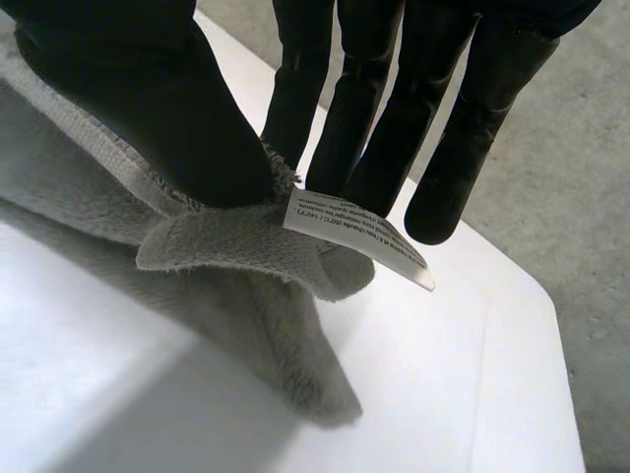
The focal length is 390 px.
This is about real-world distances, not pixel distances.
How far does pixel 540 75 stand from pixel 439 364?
457 millimetres

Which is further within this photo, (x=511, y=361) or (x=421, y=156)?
(x=421, y=156)

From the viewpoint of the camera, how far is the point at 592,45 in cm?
51.6

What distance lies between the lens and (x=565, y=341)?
2.216ft

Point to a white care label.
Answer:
(359,241)

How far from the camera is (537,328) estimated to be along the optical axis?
51.9 centimetres

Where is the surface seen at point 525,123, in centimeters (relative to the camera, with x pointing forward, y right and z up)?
(58.2, 32.3, 16.6)

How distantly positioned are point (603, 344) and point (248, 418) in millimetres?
693

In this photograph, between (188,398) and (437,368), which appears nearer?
(188,398)

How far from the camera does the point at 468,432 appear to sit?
30.4 cm

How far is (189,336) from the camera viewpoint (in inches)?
8.73

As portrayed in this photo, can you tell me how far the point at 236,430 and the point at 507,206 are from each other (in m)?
0.583

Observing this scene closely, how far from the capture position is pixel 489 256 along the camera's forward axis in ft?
1.997

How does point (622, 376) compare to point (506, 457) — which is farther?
point (622, 376)

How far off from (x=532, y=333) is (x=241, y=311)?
0.418 meters

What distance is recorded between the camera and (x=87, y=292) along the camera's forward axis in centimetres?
20.8

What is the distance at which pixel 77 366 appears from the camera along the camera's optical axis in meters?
0.182

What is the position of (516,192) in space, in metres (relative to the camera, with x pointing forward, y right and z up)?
(0.622, 0.330, 0.066)
